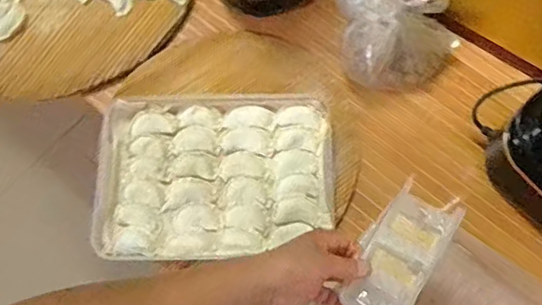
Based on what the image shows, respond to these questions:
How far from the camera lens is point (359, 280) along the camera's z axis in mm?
511

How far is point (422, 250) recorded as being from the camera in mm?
523

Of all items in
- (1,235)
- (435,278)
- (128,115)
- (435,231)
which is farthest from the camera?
(1,235)

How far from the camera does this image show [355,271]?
0.50 metres

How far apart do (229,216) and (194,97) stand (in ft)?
0.60

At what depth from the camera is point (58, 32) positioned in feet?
2.60

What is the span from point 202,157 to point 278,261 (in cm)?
26.3

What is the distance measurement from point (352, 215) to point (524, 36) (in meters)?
0.36

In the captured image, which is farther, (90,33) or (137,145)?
(90,33)

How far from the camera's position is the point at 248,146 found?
2.340 feet

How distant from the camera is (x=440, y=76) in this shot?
744mm

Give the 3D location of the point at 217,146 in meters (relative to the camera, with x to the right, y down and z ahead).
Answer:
(-0.073, -0.009, 0.716)

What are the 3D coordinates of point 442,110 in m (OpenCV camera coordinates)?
(0.250, -0.060, 0.750)

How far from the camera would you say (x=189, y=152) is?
0.71 metres

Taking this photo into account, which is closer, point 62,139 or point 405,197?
point 405,197

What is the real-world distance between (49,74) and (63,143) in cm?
84.5

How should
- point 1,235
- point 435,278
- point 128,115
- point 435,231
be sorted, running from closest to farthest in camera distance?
point 435,231 → point 435,278 → point 128,115 → point 1,235

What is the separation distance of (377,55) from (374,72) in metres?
0.02

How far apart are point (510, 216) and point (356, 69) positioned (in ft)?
1.00

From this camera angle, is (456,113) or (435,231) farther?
(456,113)

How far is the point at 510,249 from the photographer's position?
0.72m

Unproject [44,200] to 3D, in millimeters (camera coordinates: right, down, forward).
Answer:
(-666, 140, 1560)

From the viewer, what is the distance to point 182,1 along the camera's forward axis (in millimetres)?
798
